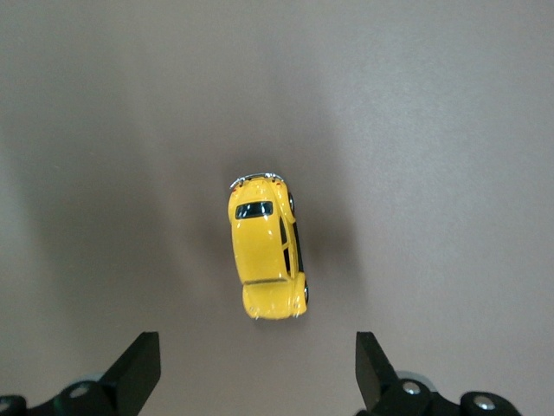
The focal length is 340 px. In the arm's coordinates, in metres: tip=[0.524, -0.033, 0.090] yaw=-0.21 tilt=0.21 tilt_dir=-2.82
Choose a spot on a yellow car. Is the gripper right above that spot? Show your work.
Yellow car: pixel (266, 246)
Spot straight below the gripper: (282, 283)
Gap right in the picture ≈ -0.009 m
Gap up in the picture ≈ 0.028 m
Picture right, in the arm's axes = (cos(yaw), sin(yaw)) = (cos(-0.21), sin(-0.21)) = (0.978, -0.208)
Picture up, in the arm's axes = (-sin(yaw), cos(yaw)) = (0.208, 0.978)
Move = gap right * picture right + gap up * picture up = -0.009 * (0.978, -0.208) + 0.028 * (0.208, 0.978) = (-0.003, 0.029) m
Target = tip + move = (0.524, -0.033) + (-0.003, 0.029) = (0.521, -0.004) m
Distance to move = sqrt((-0.003)^2 + 0.029^2) = 0.029 m
Lined up (within 0.02 m)? 0.029 >= 0.02, so no
